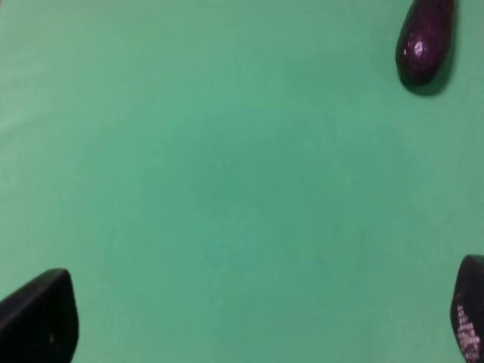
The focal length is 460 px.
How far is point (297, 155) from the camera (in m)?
0.389
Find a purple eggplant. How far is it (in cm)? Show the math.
Location: (425, 38)
Opposite edges: (398, 38), (450, 45)
Span in pixels = sqrt((450 - 398)^2 + (45 - 38)^2) = 52 px
Actual span ≈ 4.3 cm
Depth = focal length * actual span / span in pixels = 460 * 4.3 / 52 = 38.0 cm
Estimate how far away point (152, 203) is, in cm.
37.2
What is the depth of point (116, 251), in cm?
35.6
